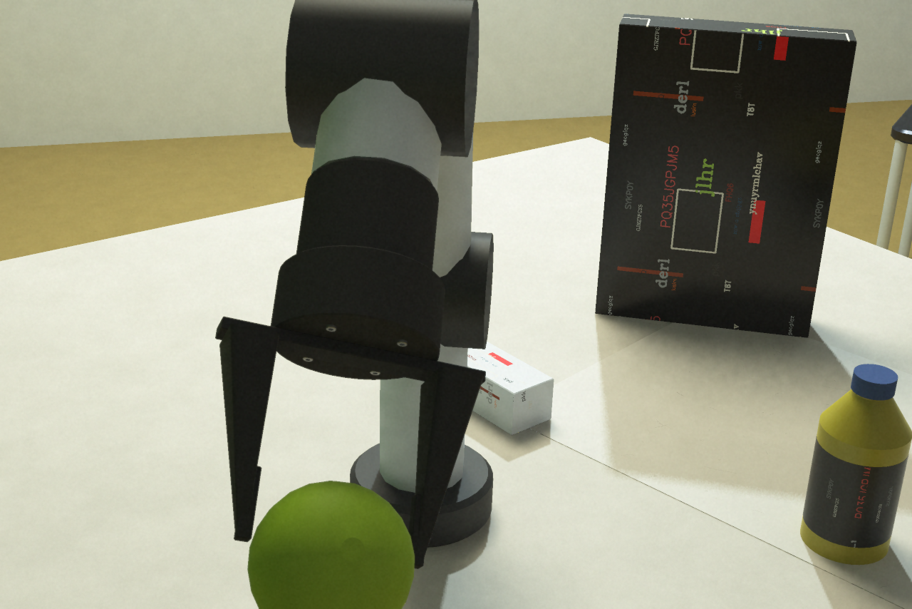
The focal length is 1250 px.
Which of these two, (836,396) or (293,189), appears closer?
(836,396)

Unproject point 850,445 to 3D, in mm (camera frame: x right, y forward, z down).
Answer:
(275, 868, 98)

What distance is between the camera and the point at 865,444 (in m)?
0.865

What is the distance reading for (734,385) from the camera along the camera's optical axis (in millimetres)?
1149

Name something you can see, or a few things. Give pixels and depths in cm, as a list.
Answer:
- box (721, 171): 119.3 cm

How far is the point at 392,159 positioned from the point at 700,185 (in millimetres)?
665

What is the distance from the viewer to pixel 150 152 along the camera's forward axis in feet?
12.973

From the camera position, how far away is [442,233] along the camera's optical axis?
815 millimetres

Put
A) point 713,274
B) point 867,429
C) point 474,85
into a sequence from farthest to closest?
point 713,274, point 867,429, point 474,85

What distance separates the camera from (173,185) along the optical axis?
12.063 ft

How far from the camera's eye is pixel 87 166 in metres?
3.811

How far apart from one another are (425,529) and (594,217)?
1.016 m

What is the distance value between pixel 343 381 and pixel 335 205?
1.858 ft

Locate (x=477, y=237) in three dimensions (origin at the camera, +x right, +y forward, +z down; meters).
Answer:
(0.015, 0.856, -0.046)

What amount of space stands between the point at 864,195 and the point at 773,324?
271.5 cm

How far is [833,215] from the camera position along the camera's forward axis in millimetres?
3609

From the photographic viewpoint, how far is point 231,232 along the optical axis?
4.777 feet

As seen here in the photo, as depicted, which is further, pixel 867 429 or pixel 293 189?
pixel 293 189
